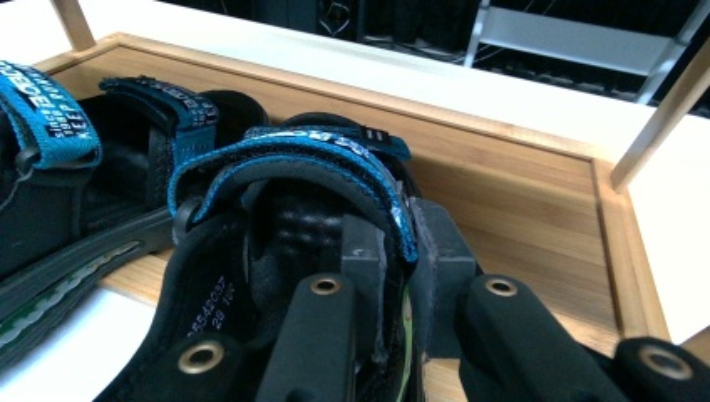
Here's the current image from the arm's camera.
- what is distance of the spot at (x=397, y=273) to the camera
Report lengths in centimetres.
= 8.5
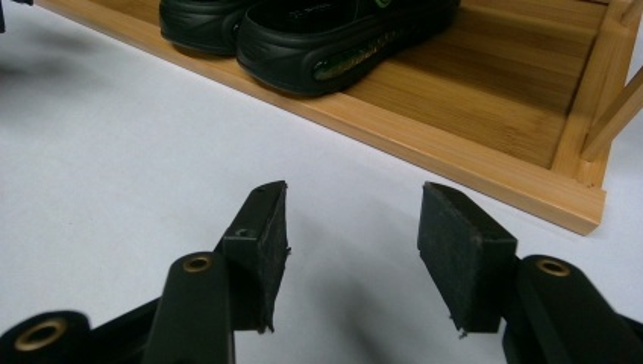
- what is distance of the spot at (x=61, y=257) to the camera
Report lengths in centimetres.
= 14.4
